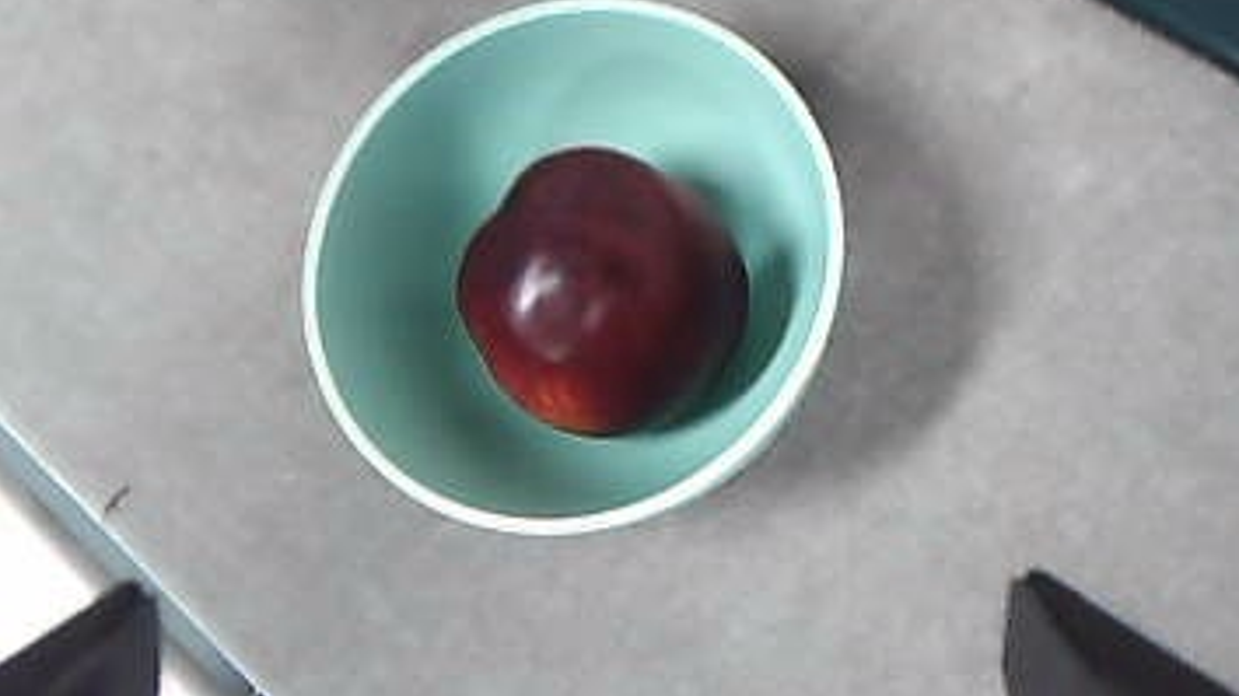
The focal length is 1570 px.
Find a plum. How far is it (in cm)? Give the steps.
Position in the image: (596, 285)
Edges: (515, 183), (684, 402)
Apparent span = √((684 - 515)² + (402 - 183)²) = 277 px
Actual span ≈ 6.0 cm
Distance from the camera = focal length · actual span / apparent span = 1570 · 6.0 / 277 = 34.0 cm
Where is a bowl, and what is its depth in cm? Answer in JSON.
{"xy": [376, 365], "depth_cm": 35.1}
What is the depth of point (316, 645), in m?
0.38
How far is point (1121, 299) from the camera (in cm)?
35.2
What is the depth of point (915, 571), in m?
0.35
